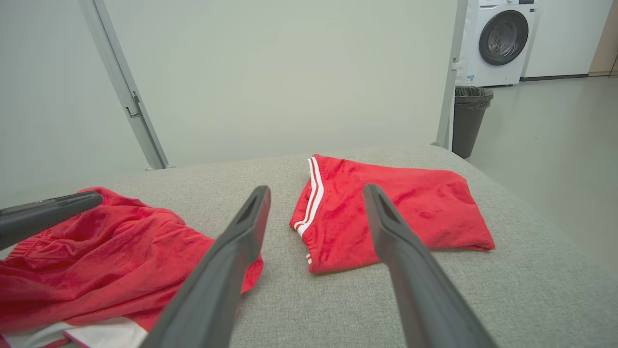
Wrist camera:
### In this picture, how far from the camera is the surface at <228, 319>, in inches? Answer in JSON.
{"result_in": 2.5}

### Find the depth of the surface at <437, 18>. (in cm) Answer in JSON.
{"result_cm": 59.8}

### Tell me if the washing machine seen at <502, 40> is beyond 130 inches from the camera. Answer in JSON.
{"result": false}

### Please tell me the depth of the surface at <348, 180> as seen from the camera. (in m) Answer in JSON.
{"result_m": 0.327}

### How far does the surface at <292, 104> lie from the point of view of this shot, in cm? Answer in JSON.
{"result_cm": 72.2}

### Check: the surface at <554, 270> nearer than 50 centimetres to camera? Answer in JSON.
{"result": true}

